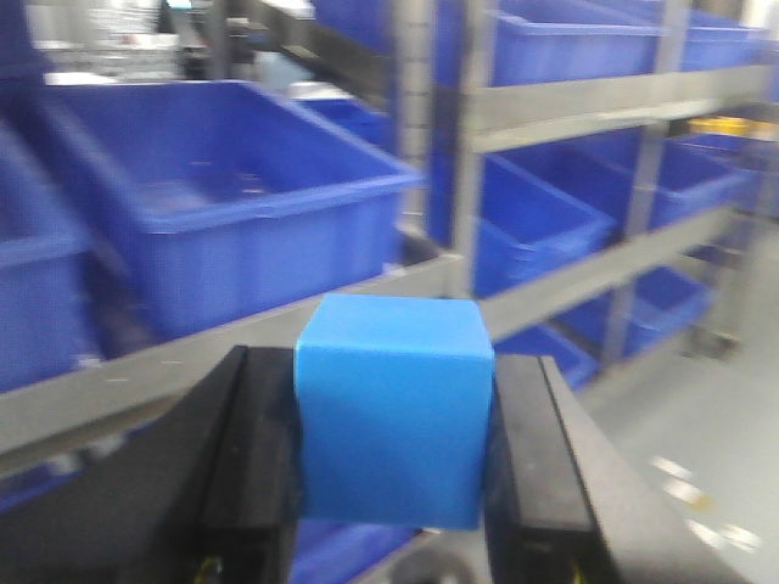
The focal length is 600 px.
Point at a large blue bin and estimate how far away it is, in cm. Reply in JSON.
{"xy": [236, 207], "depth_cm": 63.1}
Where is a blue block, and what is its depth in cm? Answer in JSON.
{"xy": [393, 371], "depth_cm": 9.8}
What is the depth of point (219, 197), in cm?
101.2
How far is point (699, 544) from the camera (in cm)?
6.5
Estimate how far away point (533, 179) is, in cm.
145.1
